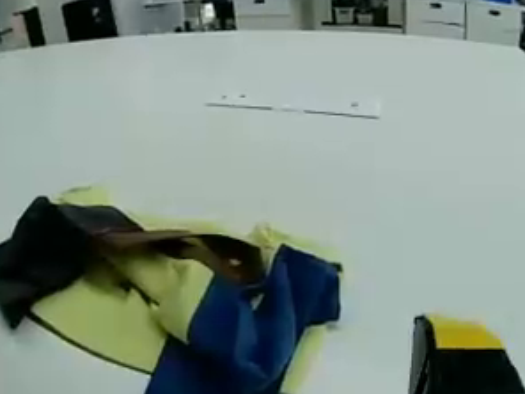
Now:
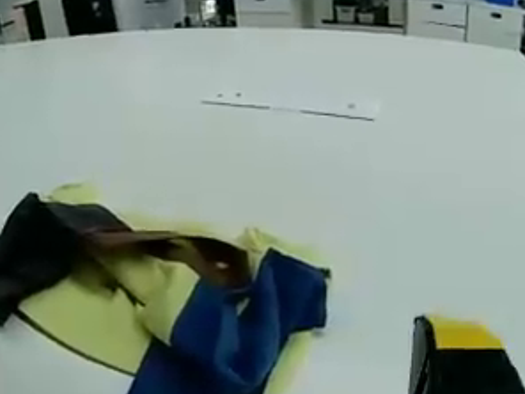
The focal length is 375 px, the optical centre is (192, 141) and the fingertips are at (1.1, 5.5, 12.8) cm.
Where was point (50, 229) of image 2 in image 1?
[61, 231]
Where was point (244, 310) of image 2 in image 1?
[259, 305]
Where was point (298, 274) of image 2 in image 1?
[311, 268]
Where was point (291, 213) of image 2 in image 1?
[298, 211]
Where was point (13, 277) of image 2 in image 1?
[24, 280]
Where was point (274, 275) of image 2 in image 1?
[287, 271]
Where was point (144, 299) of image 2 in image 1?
[158, 297]
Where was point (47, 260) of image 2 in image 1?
[58, 262]
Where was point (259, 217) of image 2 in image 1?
[269, 214]
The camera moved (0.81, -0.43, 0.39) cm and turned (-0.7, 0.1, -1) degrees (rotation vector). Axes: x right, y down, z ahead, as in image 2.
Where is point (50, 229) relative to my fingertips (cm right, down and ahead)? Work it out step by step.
Match in image 1: (61, 231)
Lens distortion: too large to triangulate
Depth ~ 34.2 cm
Right of the camera ~ -13.9 cm
Down from the camera ~ 8.6 cm
From the fingertips = (right, down, depth) - fingertips = (-13.9, 8.6, 34.2) - (1.1, 5.5, 12.8) = (-15.0, 3.1, 21.4) cm
Between the fingers? no
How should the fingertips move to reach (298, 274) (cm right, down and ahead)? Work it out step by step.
Match in image 1: (311, 268)
Lens distortion: large, but it mostly cancels out here
Without the rotation = (311, 268) rotated by (0.7, -0.1, 1) degrees = (308, 265)
Disparity in x = 308 - 298 = 10 px
Pixels from centre = 308 - 192 = 116 px
Depth = (focal length * move right - pixels from centre * move ahead) / disparity = (375 * 0.81 - 116 * 0.39) / 10 = (303.75 - 45.24) / 10 = 258.51 / 10 = 25.9 cm
Right of the camera ~ 7.9 cm
Down from the camera ~ 9.8 cm
From the fingertips = (right, down, depth) - fingertips = (7.9, 9.8, 25.9) - (1.1, 5.5, 12.8) = (6.8, 4.3, 13.1) cm
Between the fingers? no
